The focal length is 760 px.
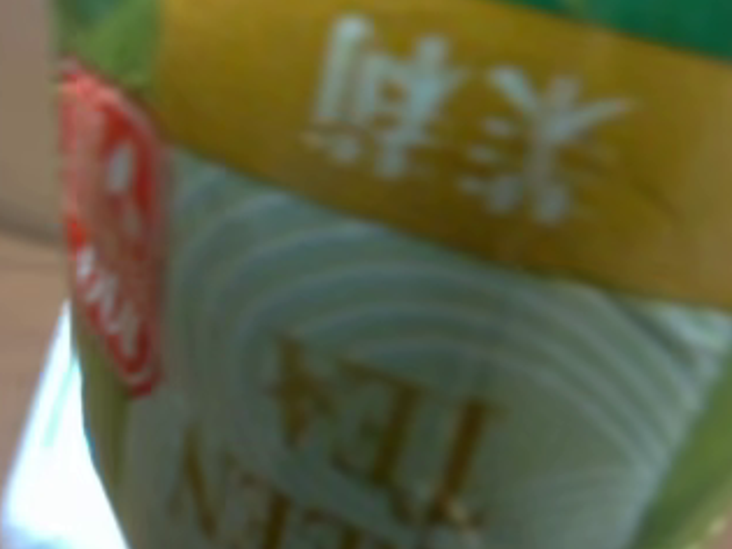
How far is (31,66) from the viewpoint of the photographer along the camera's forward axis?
0.356 m

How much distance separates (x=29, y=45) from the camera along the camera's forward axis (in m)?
0.345

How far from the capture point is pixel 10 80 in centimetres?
36.5

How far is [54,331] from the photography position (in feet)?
1.362

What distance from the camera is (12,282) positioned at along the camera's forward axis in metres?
0.424

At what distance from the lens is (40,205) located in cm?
44.4

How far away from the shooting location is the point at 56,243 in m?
0.444

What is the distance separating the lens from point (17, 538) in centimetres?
35.7
